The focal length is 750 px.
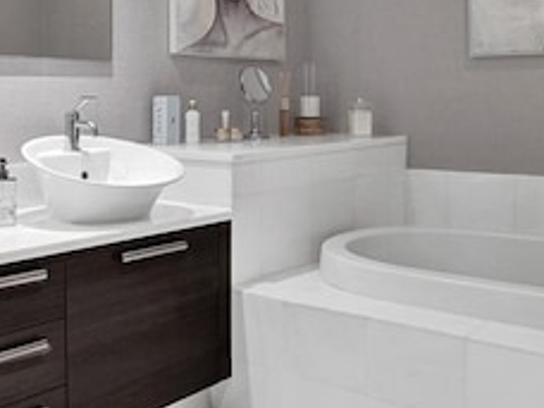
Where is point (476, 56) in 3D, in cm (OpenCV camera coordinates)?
(91, -67, 327)

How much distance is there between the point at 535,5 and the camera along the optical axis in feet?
10.0

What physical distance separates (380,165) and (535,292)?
1239mm

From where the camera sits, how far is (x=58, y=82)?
2648 millimetres

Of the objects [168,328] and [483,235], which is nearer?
[168,328]

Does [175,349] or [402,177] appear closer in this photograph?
[175,349]

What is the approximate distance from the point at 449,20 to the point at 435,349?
1.68 meters

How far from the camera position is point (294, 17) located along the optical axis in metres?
3.73

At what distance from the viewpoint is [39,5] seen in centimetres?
253

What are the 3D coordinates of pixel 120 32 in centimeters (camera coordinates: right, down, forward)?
(-58, -67, 284)

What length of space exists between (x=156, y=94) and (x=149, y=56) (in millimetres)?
160

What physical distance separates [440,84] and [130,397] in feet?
6.42

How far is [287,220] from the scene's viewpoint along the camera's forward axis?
9.55 feet

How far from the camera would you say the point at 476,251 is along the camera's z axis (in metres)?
3.21

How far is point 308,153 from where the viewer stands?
2939mm

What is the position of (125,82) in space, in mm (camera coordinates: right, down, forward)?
(-569, -481, 2882)

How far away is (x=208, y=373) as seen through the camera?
2.62m

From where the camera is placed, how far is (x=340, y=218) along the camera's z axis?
3.21 meters

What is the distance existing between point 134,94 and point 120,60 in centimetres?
15

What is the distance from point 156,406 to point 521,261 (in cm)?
160
